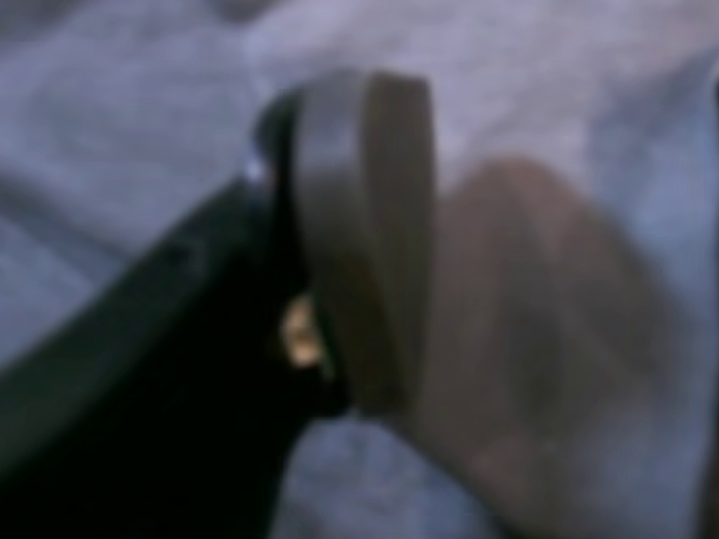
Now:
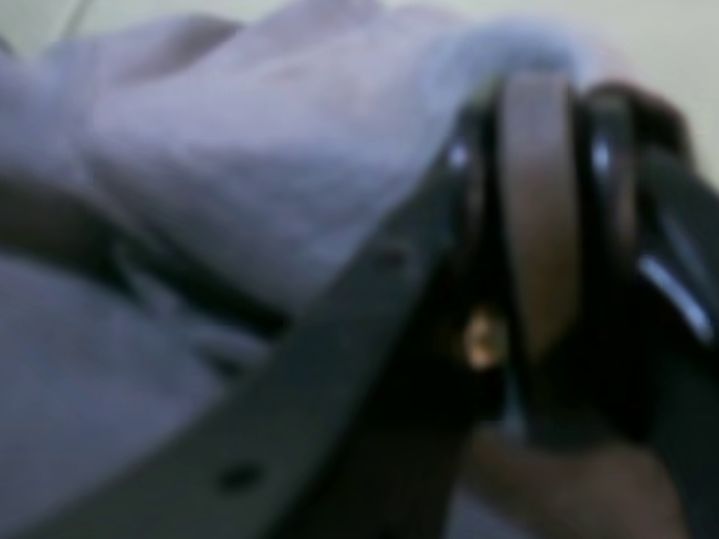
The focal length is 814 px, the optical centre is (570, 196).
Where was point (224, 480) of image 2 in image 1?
on the gripper
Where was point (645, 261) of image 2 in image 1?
on the gripper
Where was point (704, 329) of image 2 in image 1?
on the gripper
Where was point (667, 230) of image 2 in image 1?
on the gripper
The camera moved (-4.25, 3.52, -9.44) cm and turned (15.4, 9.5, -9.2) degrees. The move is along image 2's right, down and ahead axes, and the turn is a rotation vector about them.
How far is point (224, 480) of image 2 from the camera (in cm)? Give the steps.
In image 1: it moves with the camera, so can't triangulate
Depth ≈ 5.8 cm
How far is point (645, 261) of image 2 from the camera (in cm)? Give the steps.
In image 1: it moves with the camera, so can't triangulate
Depth ≈ 9.6 cm
